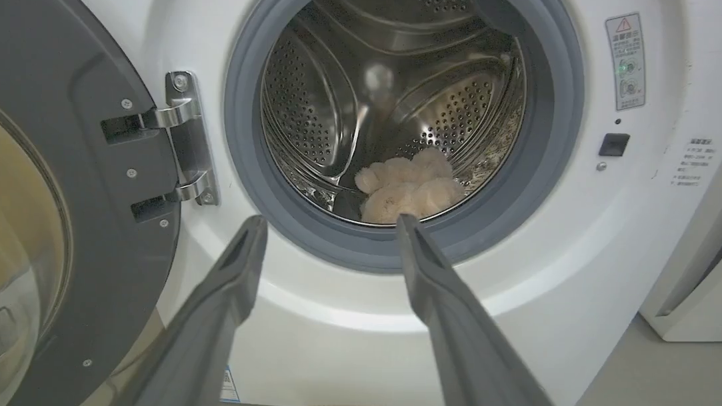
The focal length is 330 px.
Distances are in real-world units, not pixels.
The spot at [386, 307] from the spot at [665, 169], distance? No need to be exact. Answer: 324 millimeters
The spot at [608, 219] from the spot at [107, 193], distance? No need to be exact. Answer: 481 millimeters
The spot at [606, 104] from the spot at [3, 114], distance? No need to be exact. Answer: 475 millimeters
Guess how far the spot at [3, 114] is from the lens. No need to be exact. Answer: 192 millimeters
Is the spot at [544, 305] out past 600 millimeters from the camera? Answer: no
